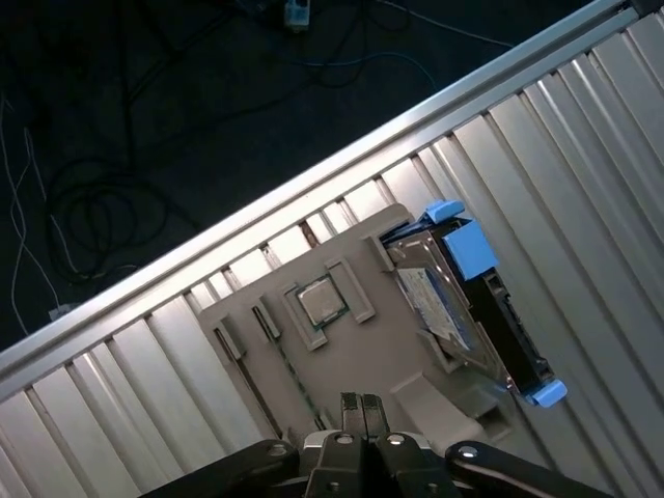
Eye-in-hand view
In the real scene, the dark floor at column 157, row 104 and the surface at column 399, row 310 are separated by 1.085 metres, point to point.
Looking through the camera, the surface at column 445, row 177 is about 0.374 metres away.
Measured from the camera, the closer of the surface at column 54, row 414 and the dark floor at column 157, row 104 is the surface at column 54, row 414.
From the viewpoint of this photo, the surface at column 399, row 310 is 0.359 metres away.
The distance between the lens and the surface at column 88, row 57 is 1.153 metres.
